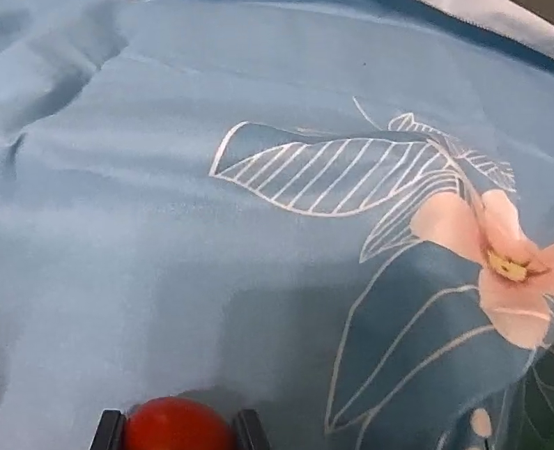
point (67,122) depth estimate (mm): 163
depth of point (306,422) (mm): 123
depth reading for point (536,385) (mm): 109
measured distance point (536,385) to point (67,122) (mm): 197
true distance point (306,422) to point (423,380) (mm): 39
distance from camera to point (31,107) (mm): 173
